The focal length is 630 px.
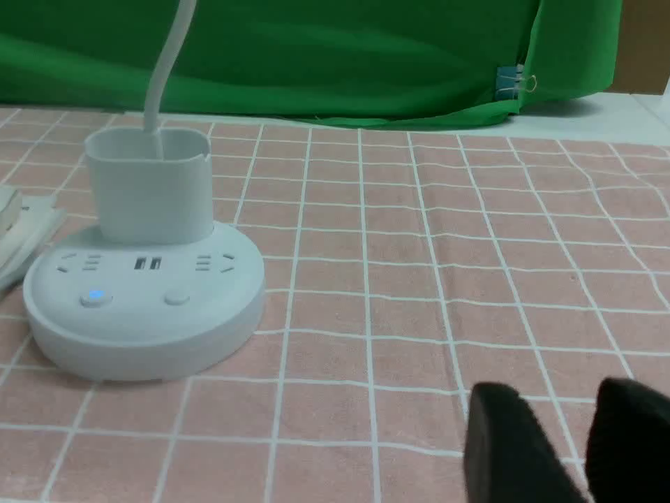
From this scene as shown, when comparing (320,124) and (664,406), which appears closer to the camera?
(664,406)

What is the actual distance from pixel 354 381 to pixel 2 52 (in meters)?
0.511

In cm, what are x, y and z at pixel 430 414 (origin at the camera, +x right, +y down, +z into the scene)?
(4.9, 8.4, 32.7)

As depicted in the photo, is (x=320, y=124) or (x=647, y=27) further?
(x=647, y=27)

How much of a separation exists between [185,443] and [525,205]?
34.1 centimetres

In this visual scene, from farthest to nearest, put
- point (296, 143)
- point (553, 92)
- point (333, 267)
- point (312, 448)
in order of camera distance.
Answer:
point (553, 92)
point (296, 143)
point (333, 267)
point (312, 448)

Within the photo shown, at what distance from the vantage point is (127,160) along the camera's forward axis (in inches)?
14.00

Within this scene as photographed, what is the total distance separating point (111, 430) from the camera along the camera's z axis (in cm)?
30.4

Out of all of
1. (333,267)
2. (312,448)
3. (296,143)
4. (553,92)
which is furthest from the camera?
(553,92)

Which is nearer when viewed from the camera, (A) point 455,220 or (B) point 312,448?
(B) point 312,448

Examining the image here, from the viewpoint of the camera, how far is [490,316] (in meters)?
0.398

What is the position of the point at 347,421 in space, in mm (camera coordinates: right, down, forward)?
(6, 86, 319)

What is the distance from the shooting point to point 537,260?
45.4 centimetres

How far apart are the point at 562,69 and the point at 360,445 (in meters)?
0.500

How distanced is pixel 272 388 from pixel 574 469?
153 mm

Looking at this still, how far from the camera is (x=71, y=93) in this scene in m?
0.643

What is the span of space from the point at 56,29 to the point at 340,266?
0.403 m

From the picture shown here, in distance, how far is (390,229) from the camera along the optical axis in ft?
1.573

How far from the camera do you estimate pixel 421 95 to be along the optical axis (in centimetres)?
65.5

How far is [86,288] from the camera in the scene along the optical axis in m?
0.345

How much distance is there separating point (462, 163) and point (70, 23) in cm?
39.9

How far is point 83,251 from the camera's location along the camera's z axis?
37.5 centimetres

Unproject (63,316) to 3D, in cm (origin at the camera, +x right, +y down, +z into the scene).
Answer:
(-14.1, 3.4, 32.8)
